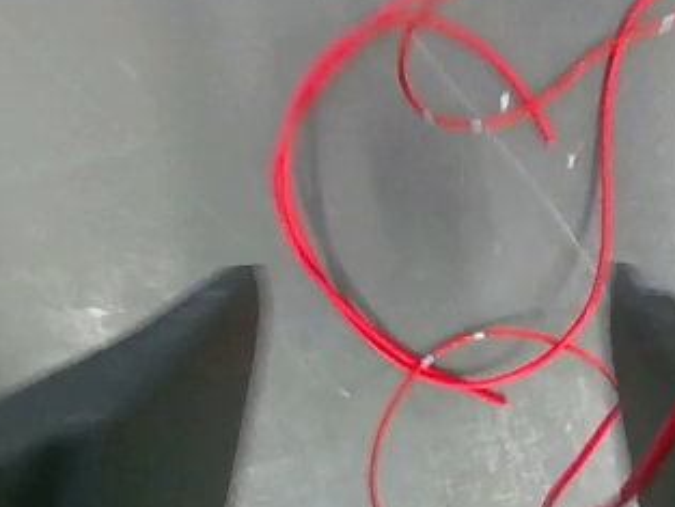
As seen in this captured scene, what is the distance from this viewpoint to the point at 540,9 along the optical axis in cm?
18.5

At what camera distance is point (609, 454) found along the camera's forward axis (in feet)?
0.669

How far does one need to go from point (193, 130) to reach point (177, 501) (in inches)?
4.34

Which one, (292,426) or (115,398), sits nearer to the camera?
(115,398)

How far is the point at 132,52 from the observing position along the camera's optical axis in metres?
0.198

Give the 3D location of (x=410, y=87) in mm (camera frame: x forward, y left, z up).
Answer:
(192, -17, 39)

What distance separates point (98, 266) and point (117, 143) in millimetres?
30

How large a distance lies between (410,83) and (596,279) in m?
0.064

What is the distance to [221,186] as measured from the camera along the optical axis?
20.2 cm

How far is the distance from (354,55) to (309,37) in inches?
0.44

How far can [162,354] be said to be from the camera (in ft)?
0.346

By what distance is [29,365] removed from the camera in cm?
21.7

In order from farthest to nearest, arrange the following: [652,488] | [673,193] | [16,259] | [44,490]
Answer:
[16,259] > [673,193] > [652,488] > [44,490]

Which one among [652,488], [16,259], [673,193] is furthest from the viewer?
[16,259]

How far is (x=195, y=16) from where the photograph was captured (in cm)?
19.5

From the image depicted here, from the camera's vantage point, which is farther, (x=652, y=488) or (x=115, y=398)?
(x=652, y=488)

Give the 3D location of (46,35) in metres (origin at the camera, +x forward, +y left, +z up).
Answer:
(0.200, 0.068, 0.051)

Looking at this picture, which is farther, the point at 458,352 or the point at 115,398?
the point at 458,352

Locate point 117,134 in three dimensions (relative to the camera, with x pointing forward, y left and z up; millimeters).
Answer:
(203, 51, 28)

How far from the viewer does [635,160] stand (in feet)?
0.620

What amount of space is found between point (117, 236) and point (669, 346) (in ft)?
0.461

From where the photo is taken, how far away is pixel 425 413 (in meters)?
0.207

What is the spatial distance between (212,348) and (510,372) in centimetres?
10.1
